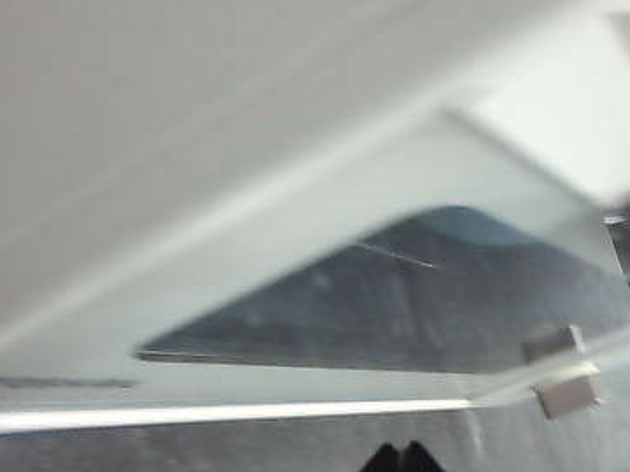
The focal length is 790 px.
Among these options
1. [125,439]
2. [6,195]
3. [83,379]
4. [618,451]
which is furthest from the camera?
[618,451]

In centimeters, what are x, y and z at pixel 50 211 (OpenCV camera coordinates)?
(-4.3, -0.4, 13.8)

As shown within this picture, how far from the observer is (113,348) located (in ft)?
0.572

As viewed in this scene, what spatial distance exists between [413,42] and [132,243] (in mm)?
54

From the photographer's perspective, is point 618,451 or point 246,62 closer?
point 246,62

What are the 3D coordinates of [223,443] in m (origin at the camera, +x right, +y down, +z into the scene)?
(-0.034, 0.079, 0.305)

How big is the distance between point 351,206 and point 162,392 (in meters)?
0.117

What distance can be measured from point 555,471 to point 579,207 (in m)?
0.447

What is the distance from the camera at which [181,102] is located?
0.124 meters

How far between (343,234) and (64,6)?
0.061 meters

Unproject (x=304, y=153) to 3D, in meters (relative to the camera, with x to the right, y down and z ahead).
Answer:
(-0.001, -0.011, 0.111)

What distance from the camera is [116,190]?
0.424 feet

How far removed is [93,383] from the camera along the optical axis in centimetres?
20.0

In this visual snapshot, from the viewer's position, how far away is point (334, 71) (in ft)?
0.355

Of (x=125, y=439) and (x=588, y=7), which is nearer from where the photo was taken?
(x=588, y=7)

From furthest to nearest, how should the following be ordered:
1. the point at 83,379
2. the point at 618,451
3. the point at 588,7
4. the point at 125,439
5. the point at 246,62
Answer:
the point at 618,451, the point at 125,439, the point at 83,379, the point at 246,62, the point at 588,7

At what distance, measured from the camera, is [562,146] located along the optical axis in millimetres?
128

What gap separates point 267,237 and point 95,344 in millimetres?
56

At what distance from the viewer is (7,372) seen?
0.564ft

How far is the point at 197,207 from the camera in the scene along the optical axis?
0.120 metres

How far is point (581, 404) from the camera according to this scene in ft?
1.331

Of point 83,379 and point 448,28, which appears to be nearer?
point 448,28
